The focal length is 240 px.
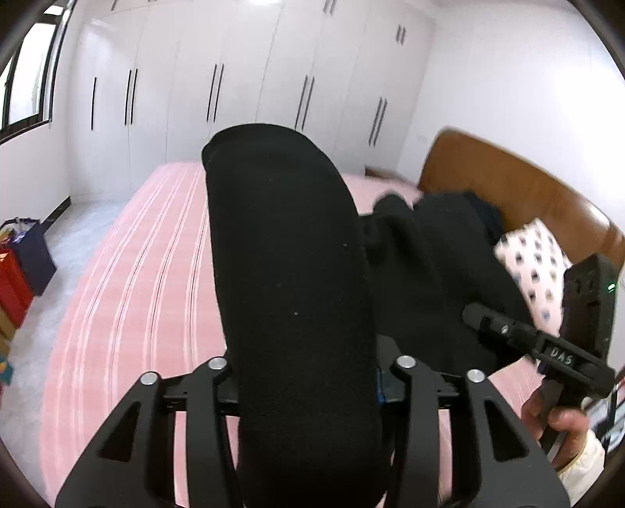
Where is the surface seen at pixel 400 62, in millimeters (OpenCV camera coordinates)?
(938, -2059, 1797)

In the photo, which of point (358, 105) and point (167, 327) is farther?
point (358, 105)

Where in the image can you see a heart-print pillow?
[535,257]

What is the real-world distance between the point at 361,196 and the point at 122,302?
1.104 m

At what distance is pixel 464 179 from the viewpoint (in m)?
1.627

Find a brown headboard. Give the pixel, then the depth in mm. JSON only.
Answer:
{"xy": [508, 192], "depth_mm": 1234}

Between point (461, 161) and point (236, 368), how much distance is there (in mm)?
2212

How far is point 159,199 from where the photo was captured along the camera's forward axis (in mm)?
748

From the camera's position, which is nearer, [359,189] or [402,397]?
[402,397]

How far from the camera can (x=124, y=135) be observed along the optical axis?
149.6 centimetres

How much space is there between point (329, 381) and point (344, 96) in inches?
97.61

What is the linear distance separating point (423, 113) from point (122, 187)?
129.68 inches

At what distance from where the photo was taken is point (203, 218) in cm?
69.2

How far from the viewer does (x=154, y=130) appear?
1593 millimetres

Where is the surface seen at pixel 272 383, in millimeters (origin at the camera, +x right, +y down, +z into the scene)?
(-12, 39, 65)

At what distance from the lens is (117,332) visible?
0.318 meters

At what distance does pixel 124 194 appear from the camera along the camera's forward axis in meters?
1.804

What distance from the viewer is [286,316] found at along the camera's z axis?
0.238ft

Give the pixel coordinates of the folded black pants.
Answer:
(281, 242)

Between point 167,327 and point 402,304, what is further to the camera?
point 167,327

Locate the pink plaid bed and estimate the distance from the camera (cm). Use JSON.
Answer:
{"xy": [136, 273], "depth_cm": 44.0}
